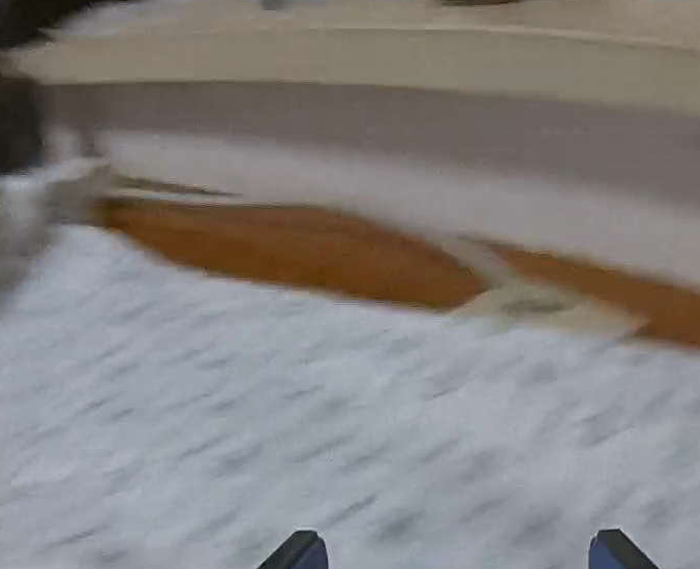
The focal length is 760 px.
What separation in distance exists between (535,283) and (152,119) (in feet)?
1.01

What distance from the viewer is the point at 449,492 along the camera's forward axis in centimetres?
19.8

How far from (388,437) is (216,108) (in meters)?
0.30

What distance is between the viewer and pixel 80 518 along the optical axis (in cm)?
20.3

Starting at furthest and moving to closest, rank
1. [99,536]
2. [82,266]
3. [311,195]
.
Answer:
[311,195] → [82,266] → [99,536]

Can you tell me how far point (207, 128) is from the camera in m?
0.48

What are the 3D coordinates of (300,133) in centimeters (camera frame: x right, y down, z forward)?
(-2.8, -8.3, 42.7)

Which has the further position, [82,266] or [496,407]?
[82,266]

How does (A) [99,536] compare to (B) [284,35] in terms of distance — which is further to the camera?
(B) [284,35]

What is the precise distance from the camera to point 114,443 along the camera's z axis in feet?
0.77

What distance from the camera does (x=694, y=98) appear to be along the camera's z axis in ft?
0.78

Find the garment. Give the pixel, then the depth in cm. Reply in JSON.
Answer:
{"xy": [443, 417], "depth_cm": 22.9}

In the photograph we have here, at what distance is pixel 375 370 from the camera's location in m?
0.26

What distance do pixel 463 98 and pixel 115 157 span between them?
0.30 metres

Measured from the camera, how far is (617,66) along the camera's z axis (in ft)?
0.83

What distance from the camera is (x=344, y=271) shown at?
0.34 meters

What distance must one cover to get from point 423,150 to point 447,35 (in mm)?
92

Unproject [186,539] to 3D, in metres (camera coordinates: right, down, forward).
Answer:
(-0.043, 0.064, 0.190)
